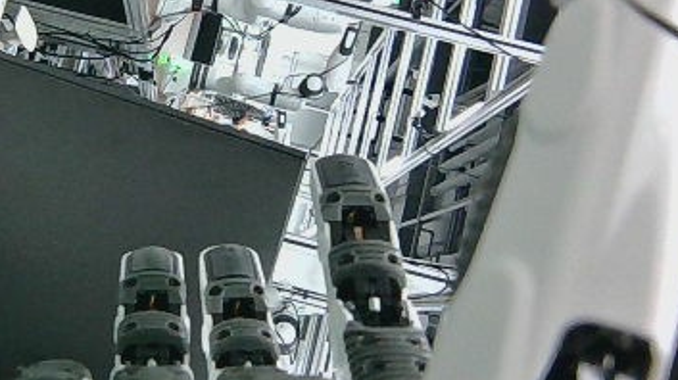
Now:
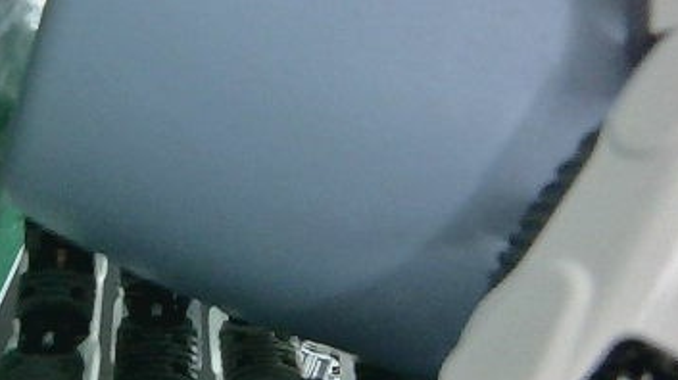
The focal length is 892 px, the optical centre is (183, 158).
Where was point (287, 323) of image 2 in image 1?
moved
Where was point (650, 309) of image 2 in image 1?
moved
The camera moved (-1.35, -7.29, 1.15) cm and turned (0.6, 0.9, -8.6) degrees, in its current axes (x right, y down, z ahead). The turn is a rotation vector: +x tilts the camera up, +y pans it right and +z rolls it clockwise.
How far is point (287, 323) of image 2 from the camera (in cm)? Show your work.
In image 1: it moved, so can't triangulate
Depth by eye ~ 14.4 cm
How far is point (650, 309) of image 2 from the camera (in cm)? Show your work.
In image 1: it moved, so can't triangulate
Depth by eye ~ 8.2 cm
